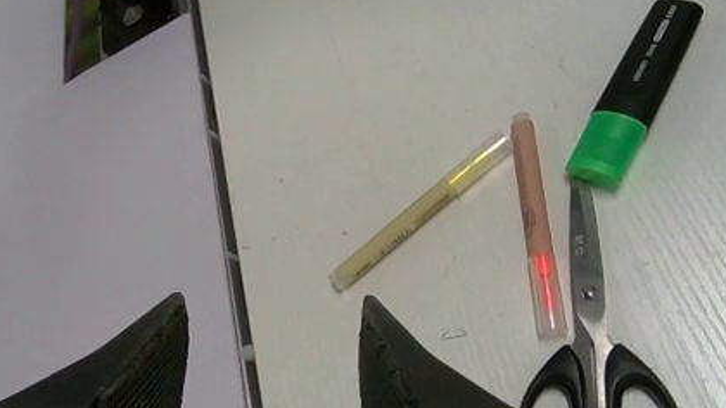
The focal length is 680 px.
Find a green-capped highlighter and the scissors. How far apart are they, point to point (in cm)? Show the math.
Green-capped highlighter: pixel (616, 132), depth ≈ 31.9 cm
Scissors: pixel (593, 370), depth ≈ 29.3 cm
Difference in the image plane ≈ 11.0 cm
Depth difference = 31.9 − 29.3 = 2.6 cm
Total distance = √(difference in the image plane² + depth difference²) = √(11.0² + 2.6²) = 11.3 cm
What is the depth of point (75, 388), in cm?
9.3
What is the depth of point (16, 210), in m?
0.52
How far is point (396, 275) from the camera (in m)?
0.36
